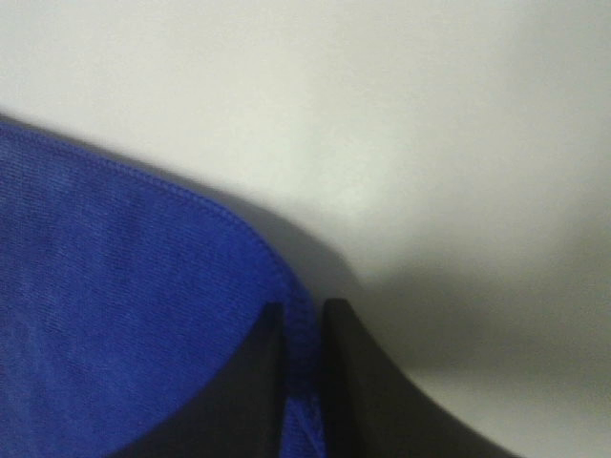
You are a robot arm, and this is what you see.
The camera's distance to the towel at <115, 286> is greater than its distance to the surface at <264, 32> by 0.9 in.
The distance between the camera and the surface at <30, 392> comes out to 6.3 in.
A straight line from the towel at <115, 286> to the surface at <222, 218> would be 1.7 in long.
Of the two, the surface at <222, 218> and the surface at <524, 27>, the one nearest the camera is the surface at <524, 27>.
